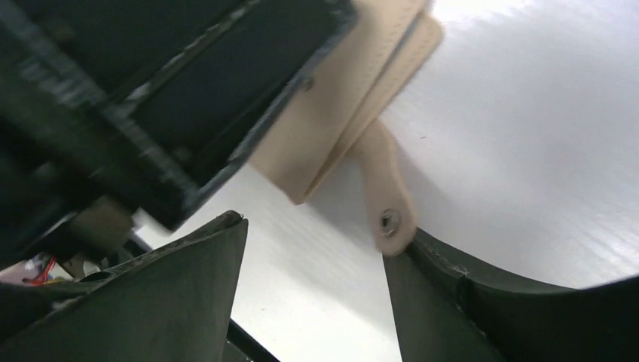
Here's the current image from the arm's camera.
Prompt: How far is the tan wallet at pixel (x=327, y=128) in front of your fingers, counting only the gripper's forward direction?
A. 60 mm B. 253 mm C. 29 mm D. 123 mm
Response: C.

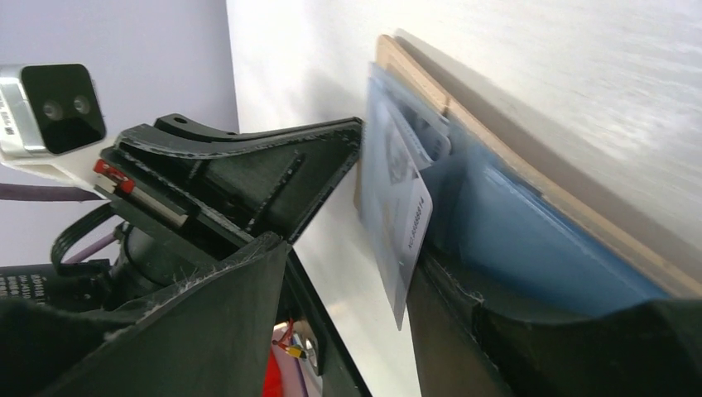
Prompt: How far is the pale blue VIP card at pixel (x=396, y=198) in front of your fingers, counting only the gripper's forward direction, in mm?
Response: 7 mm

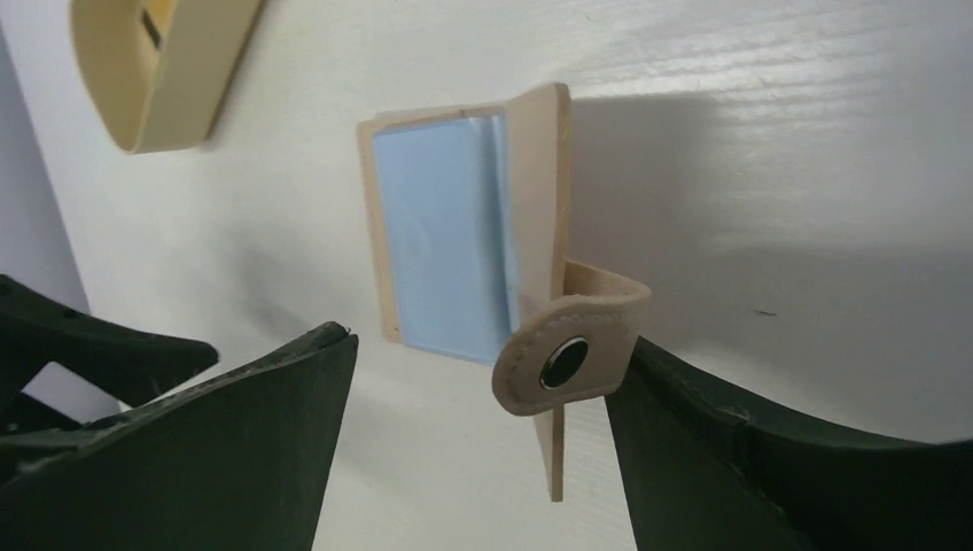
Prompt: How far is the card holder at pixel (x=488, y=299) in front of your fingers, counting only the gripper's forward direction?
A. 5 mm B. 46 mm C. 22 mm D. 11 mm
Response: B.

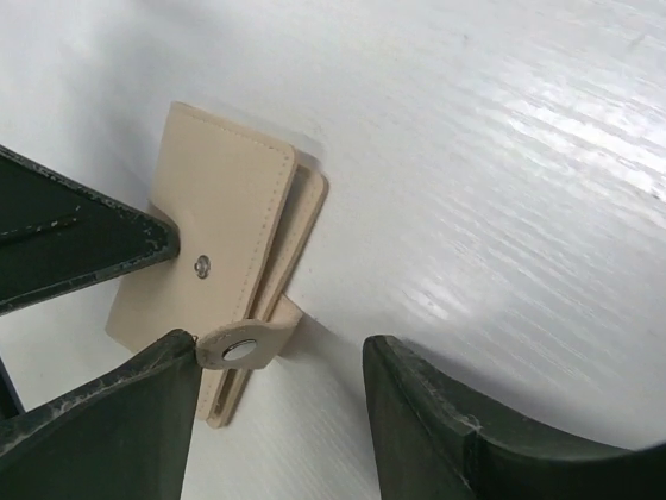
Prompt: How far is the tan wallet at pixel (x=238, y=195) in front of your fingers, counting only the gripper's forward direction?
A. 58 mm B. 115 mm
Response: A.

